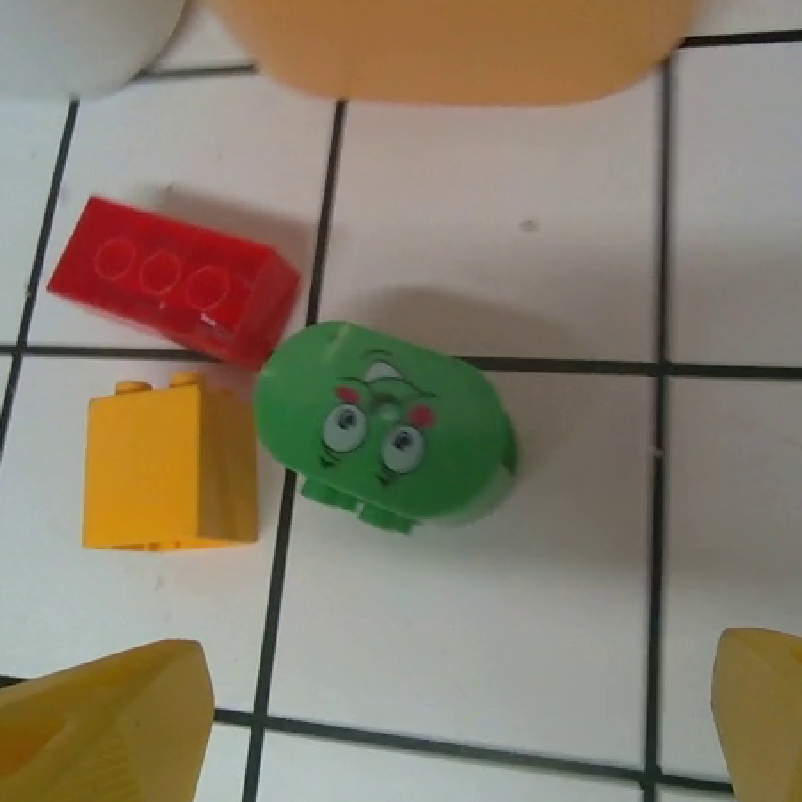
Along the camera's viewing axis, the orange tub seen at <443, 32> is 17 cm out.
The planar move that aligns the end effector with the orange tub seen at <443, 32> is 0 cm left and 8 cm up.
